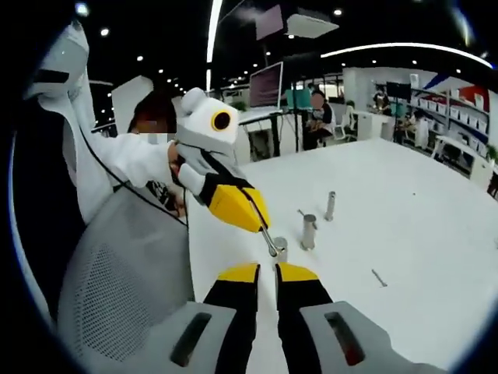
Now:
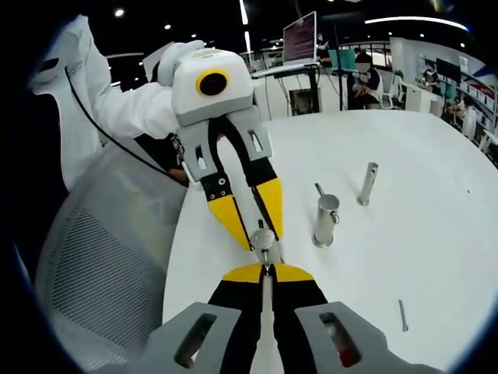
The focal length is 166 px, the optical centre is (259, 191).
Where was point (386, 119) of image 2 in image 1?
[339, 153]
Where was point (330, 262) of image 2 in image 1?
[316, 258]
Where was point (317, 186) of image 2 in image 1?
[299, 211]
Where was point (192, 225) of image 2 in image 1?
[203, 253]
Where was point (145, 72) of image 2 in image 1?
[112, 104]
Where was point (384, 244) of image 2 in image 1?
[350, 241]
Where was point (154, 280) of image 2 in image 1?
[174, 304]
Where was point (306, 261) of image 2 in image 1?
[300, 261]
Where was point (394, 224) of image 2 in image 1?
[353, 229]
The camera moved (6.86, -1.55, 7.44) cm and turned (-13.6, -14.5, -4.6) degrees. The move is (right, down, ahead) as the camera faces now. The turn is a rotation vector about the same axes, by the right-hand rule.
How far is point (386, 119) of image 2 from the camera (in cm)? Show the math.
In image 1: (339, 153)
Lens distortion: too large to triangulate
Depth by eye ≈ 40.4 cm
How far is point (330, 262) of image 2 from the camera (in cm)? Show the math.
In image 1: (316, 258)
Lens distortion: too large to triangulate
Depth by eye ≈ 15.4 cm
